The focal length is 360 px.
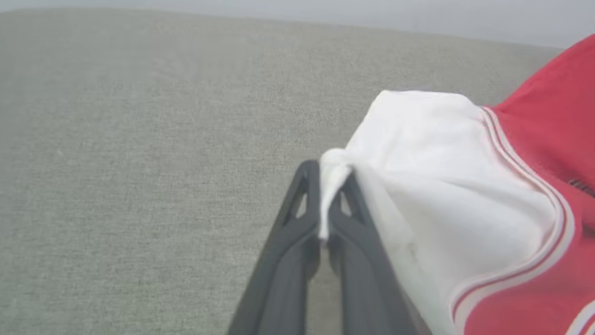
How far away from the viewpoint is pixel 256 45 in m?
0.410

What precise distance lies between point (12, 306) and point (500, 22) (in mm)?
803

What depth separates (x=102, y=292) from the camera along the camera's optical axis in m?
0.226

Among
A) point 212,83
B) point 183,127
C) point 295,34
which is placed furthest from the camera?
point 295,34

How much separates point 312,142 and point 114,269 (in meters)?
0.169

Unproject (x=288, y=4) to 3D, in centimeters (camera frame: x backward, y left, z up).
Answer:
(-61.6, 1.5, 28.9)

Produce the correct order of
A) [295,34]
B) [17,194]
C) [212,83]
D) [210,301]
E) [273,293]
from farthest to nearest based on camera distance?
[295,34] → [212,83] → [17,194] → [210,301] → [273,293]

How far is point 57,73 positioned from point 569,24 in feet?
2.857

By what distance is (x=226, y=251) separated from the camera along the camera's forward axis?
0.806 ft

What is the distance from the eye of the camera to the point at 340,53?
0.415 metres

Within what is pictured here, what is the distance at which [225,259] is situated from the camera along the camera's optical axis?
0.242 meters

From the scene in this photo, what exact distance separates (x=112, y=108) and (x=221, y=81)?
0.319 ft

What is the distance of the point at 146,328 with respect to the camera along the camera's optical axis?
217 mm

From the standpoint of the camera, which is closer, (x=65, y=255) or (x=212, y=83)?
(x=65, y=255)

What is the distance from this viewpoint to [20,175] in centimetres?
27.4

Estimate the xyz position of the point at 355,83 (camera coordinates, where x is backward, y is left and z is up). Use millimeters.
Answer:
(-373, -63, 90)

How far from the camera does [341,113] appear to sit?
33.7cm

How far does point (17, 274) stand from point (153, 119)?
0.142 metres

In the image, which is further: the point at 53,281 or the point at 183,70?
the point at 183,70

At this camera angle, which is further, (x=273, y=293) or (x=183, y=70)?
(x=183, y=70)

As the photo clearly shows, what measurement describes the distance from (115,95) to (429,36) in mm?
394

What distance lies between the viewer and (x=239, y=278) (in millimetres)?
236

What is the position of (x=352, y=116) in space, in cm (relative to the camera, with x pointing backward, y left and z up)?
(-33.5, -5.4, 4.9)
